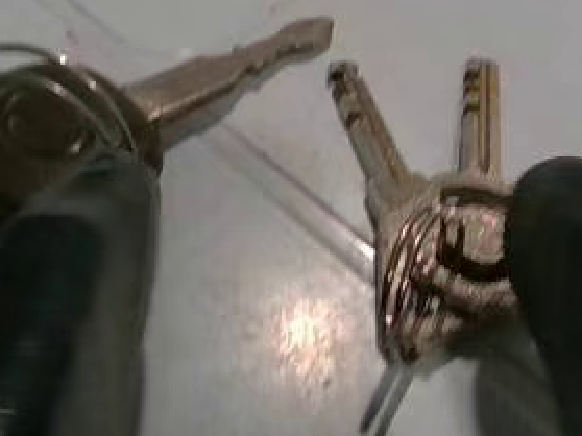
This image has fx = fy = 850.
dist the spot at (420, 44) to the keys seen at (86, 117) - 0.066 m
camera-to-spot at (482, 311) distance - 0.114 m
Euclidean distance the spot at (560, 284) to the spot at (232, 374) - 0.043 m
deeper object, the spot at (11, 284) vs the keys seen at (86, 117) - The keys seen at (86, 117)
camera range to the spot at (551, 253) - 0.094 m
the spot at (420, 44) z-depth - 0.152 m
